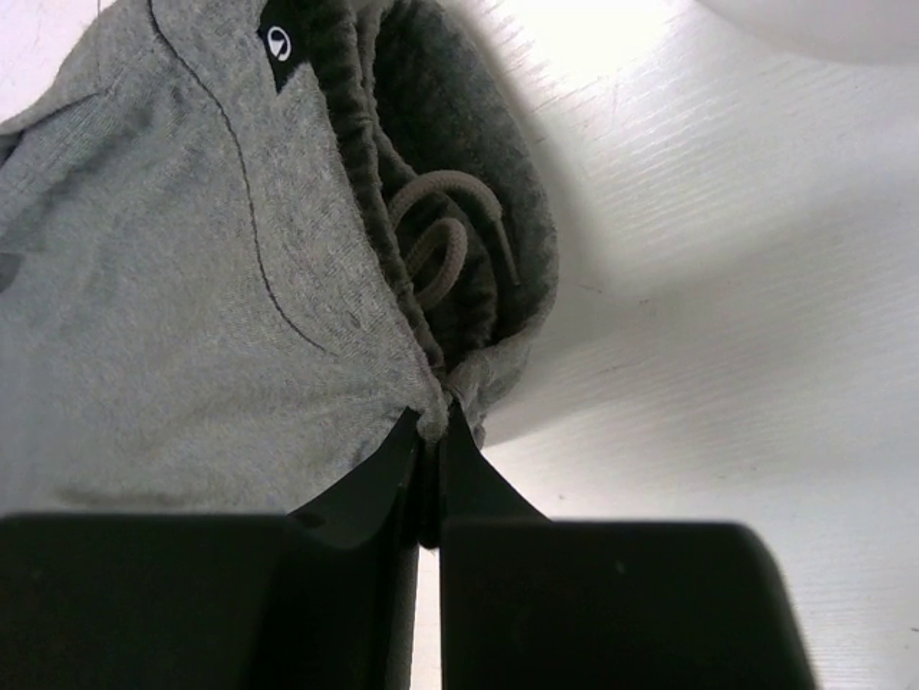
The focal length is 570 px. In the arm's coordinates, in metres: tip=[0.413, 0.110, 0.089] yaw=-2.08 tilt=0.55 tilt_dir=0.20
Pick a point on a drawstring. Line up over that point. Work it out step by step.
Drawstring: pixel (445, 239)
Spot straight below the gripper: (464, 380)
Offset right in the image ≈ -0.012 m
Offset up in the image ≈ 0.037 m
Image right, in the arm's axes = (cos(yaw), sin(yaw)) = (cos(-2.08), sin(-2.08)) = (-0.487, -0.873)
Image up, in the arm's axes = (-sin(yaw), cos(yaw)) = (0.873, -0.487)
Move = offset right × image right + offset up × image up = -0.012 × (-0.487, -0.873) + 0.037 × (0.873, -0.487) = (0.038, -0.008) m
Goal = tip + move = (0.413, 0.110) + (0.038, -0.008) = (0.451, 0.102) m
Distance to move = √(0.038² + (-0.008)²) = 0.039 m
Lined up before moving (within 0.02 m)? 0.039 ≥ 0.02, so no
